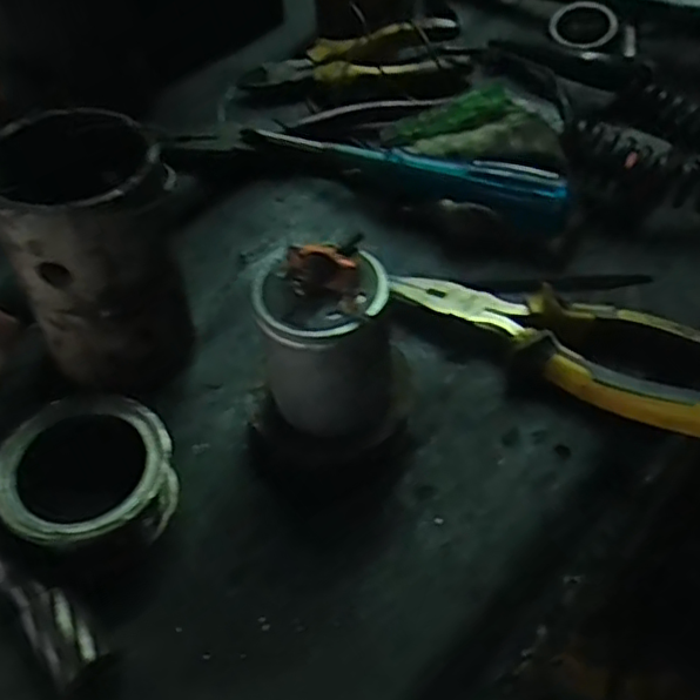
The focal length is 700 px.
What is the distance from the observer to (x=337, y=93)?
1.569 feet

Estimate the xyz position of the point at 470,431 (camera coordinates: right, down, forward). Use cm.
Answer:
(5.3, 3.6, 31.3)

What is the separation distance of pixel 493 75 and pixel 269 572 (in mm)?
383

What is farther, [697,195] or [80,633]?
[697,195]

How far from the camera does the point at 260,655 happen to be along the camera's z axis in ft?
0.838

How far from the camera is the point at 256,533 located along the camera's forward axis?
28.6 centimetres

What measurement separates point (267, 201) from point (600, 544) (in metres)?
0.265

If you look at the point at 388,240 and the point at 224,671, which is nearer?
the point at 224,671

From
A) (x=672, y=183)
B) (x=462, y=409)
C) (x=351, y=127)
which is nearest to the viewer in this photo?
(x=462, y=409)

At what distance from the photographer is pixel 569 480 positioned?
0.966ft

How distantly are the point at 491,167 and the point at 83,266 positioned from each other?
0.220 metres

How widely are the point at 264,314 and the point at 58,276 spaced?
0.087 m

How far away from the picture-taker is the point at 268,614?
26.6cm

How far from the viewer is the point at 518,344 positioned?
12.38 inches

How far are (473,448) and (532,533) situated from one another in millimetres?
46

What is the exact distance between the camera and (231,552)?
0.920 feet

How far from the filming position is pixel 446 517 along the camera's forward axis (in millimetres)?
283

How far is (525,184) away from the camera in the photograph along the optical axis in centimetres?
37.4

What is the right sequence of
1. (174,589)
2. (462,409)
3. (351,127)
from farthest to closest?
(351,127) > (462,409) > (174,589)

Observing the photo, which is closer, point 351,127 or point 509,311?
point 509,311

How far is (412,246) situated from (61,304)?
0.642 ft

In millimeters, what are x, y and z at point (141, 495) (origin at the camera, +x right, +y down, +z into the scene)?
(-76, 53, 258)

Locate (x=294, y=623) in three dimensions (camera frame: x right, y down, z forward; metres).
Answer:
(-0.021, 0.102, 0.264)
